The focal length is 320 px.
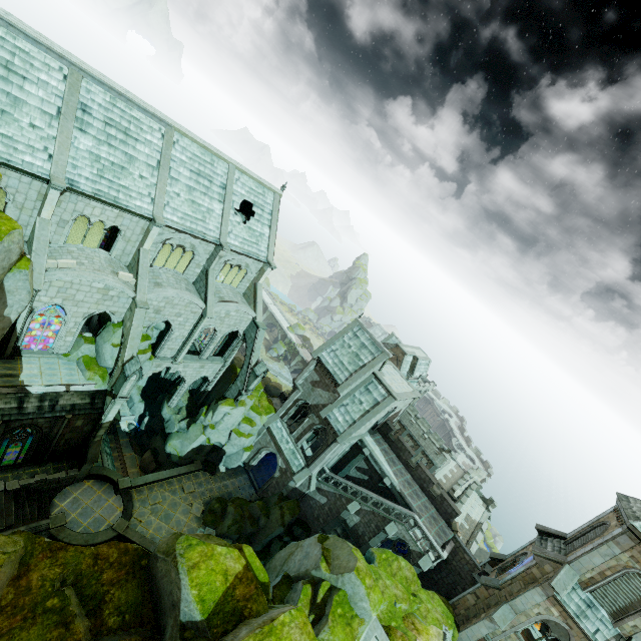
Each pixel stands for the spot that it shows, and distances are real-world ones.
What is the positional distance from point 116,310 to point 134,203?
7.86m

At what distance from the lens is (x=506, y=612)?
22016 mm

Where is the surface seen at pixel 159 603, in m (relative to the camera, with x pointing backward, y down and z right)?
(-11.04, 9.75, -5.54)

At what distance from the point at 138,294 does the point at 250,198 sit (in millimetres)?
14176

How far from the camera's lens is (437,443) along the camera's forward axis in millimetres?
52625

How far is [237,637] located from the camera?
953cm

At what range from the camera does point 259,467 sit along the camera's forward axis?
38.7 metres

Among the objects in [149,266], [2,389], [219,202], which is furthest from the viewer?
[219,202]

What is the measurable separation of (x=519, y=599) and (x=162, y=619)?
23608 mm

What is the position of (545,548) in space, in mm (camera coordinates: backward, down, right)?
(-23656, 16818, 16596)

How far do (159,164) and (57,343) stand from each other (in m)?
14.9

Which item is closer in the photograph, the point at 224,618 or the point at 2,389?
the point at 224,618

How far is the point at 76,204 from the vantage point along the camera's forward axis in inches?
814

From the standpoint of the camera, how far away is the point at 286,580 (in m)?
18.0

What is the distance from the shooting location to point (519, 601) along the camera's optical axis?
21.8m

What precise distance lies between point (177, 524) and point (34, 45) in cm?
3537

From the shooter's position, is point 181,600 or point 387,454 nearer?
point 181,600

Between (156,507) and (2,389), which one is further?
(156,507)

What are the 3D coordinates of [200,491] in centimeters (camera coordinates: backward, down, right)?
(-3209, 1710, -1199)

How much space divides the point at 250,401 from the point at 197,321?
34.2 ft

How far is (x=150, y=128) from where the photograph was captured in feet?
77.0

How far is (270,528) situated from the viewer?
3042 cm

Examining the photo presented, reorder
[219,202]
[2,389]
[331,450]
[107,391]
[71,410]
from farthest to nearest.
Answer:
[331,450] → [219,202] → [107,391] → [71,410] → [2,389]
